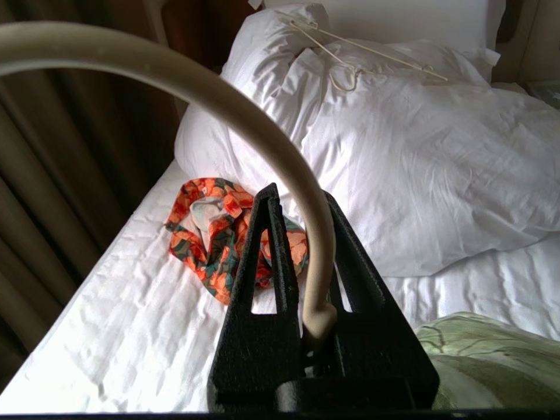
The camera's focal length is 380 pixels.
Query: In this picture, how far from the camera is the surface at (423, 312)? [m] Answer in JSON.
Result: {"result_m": 0.737}
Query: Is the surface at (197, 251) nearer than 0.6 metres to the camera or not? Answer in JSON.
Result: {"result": false}
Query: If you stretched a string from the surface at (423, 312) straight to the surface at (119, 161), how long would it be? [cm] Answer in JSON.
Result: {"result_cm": 151.9}
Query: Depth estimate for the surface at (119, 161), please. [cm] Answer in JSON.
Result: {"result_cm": 175.4}
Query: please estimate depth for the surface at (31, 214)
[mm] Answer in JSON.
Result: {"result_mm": 1392}
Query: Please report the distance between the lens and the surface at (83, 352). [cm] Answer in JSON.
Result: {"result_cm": 75.9}
